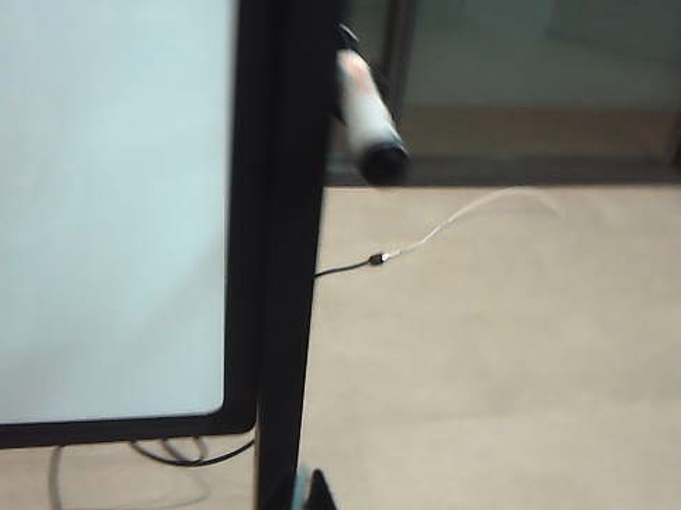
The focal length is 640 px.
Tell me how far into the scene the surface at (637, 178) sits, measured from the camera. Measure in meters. 2.098
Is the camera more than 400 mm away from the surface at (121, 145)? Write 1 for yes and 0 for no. 0
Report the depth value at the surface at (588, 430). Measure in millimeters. 1264
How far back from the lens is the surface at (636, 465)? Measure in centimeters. 119.8
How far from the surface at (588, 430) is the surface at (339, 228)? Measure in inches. 32.5
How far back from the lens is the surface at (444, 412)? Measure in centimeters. 126.6
